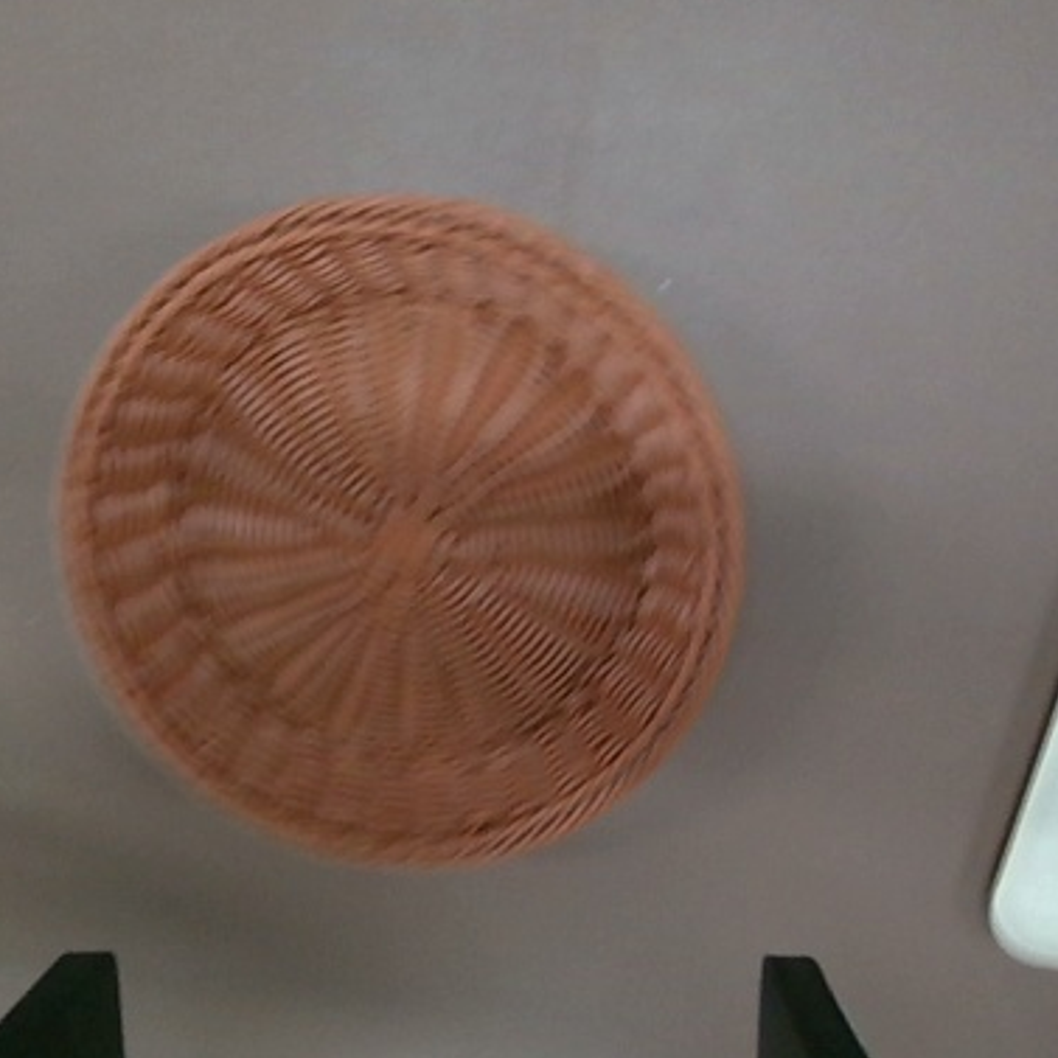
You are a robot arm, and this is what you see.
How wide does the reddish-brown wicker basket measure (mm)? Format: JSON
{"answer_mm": 286}
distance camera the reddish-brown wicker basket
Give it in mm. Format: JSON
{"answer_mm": 497}
